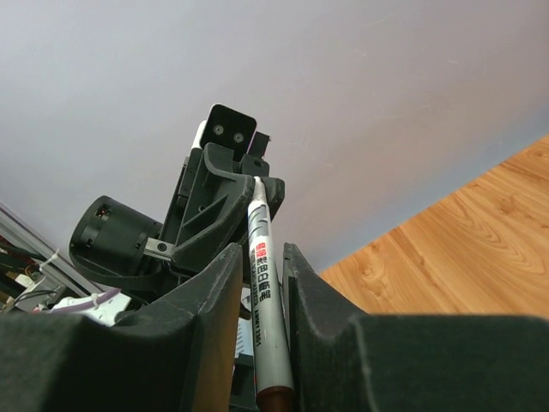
distance from camera to the small reddish-brown marker cap: 9 cm
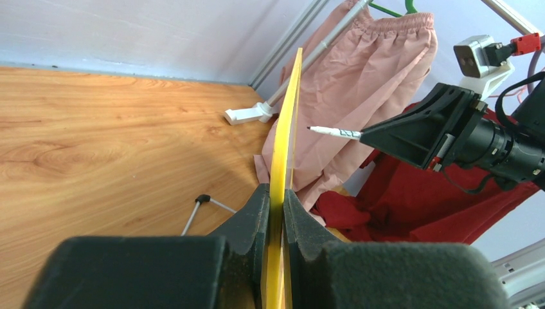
distance from camera to the marker: 35 cm
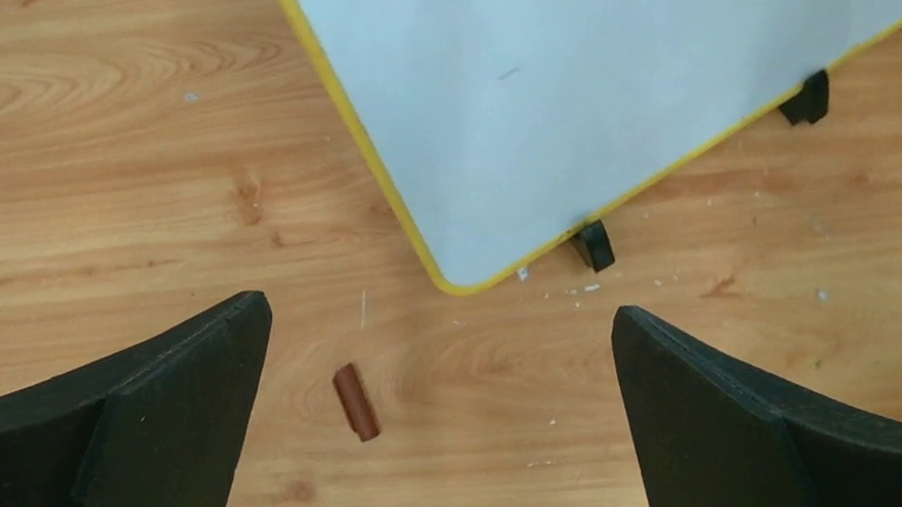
distance from camera to the whiteboard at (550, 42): 25 cm
